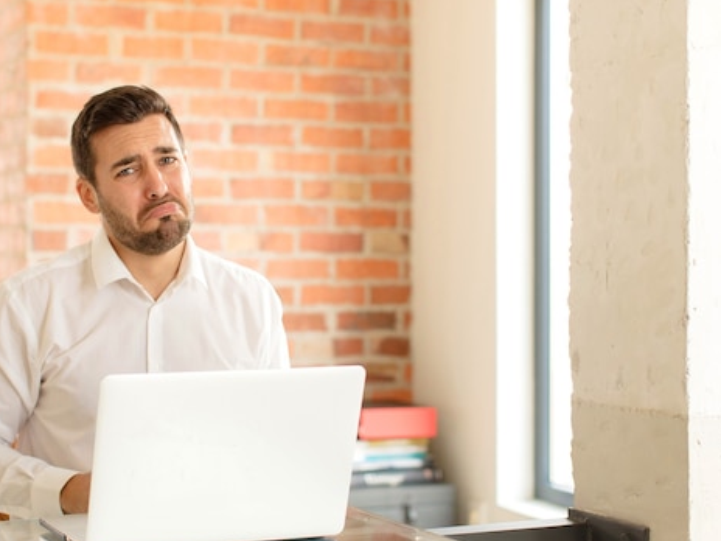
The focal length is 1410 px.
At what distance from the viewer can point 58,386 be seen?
2.79 metres

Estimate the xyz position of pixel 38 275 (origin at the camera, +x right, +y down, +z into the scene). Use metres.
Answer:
(-0.64, 0.01, 2.81)

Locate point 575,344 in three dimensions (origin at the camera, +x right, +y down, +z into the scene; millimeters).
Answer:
(377, 129, 2463)

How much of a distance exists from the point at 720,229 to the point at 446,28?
7.71ft

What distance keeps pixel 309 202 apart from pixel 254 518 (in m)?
2.73

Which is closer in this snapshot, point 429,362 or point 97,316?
point 97,316

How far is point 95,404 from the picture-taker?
2.79 metres

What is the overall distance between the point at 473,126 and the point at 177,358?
1.68 m

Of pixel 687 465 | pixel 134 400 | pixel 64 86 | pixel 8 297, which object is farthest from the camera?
pixel 64 86

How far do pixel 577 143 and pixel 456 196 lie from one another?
191 cm

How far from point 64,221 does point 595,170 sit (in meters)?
2.20

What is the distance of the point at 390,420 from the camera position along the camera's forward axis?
4248 millimetres

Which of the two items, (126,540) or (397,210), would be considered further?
(397,210)

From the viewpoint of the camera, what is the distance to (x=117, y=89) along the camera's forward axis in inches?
114

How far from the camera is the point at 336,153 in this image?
180 inches

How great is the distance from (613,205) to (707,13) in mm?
357

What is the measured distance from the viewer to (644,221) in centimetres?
227

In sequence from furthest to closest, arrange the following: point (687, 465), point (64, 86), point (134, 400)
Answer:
point (64, 86)
point (687, 465)
point (134, 400)

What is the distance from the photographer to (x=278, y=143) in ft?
14.7

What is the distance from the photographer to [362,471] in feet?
13.7

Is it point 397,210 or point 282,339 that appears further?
point 397,210

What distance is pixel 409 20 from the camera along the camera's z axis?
466cm

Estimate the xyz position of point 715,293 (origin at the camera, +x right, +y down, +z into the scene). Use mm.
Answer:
(553, 35, 2191)
